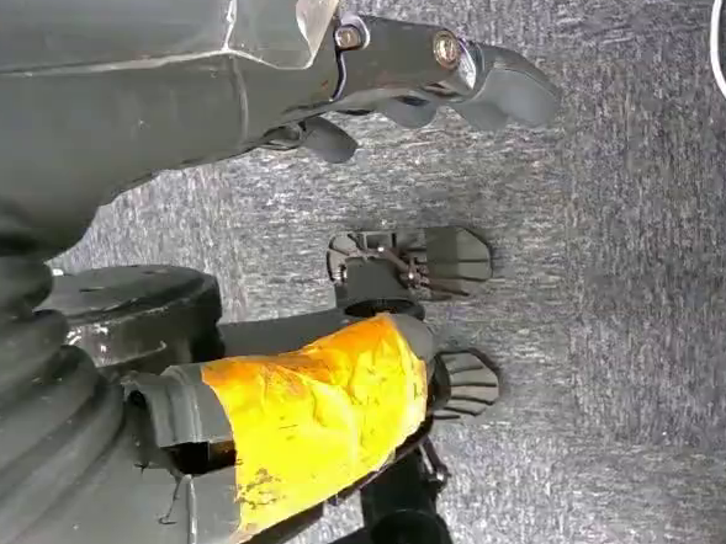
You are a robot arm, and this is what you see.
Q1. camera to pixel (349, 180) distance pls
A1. 66.8cm

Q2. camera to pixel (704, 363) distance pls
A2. 54.5cm

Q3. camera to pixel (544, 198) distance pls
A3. 57.8cm

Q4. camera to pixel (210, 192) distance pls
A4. 75.2cm

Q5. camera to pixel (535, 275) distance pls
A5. 59.9cm

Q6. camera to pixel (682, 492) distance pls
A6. 58.3cm

